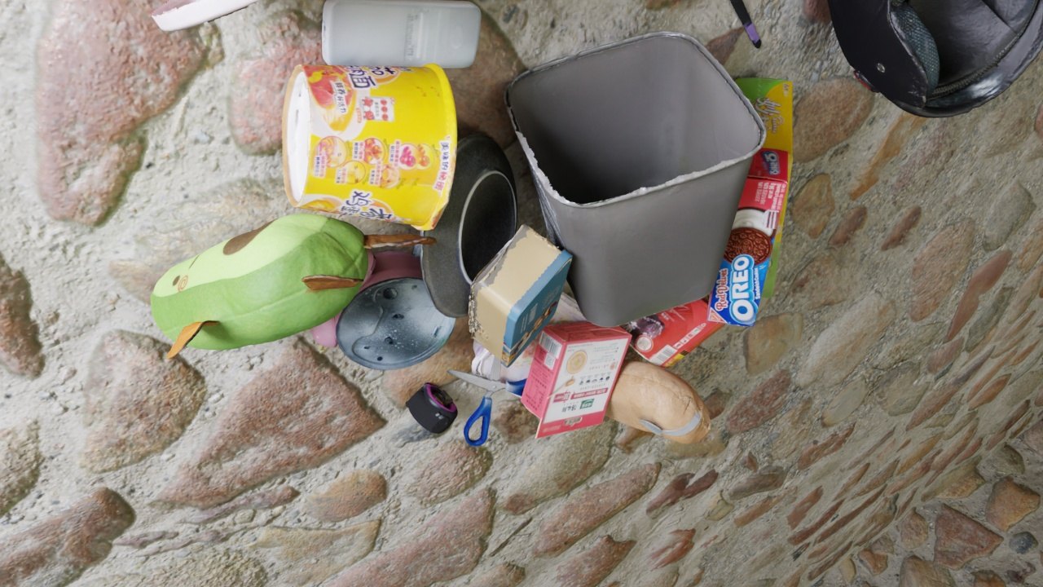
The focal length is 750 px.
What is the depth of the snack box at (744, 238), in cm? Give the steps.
Edge pixels: (783, 150), (730, 324)
Physical size ~ 19.4 cm
Size in pixels = sqrt((783 - 730)**2 + (324 - 150)**2) = 182 px
Depth = focal length * physical size / size in pixels = 750 * 19.4 / 182 = 79.9 cm
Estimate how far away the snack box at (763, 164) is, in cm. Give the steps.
Edge pixels: (764, 78), (764, 297)
Physical size ~ 25.7 cm
Size in pixels = 297 - 78 = 219 px
Depth = focal length * physical size / size in pixels = 750 * 25.7 / 219 = 88.0 cm
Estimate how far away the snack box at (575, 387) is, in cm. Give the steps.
Edge pixels: (585, 321), (552, 435)
Physical size ~ 14.0 cm
Size in pixels = sqrt((585 - 552)**2 + (435 - 321)**2) = 119 px
Depth = focal length * physical size / size in pixels = 750 * 14.0 / 119 = 88.2 cm
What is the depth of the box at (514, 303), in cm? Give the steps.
Edge pixels: (556, 246), (474, 341)
Physical size ~ 12.1 cm
Size in pixels = sqrt((556 - 474)**2 + (341 - 246)**2) = 125 px
Depth = focal length * physical size / size in pixels = 750 * 12.1 / 125 = 72.6 cm
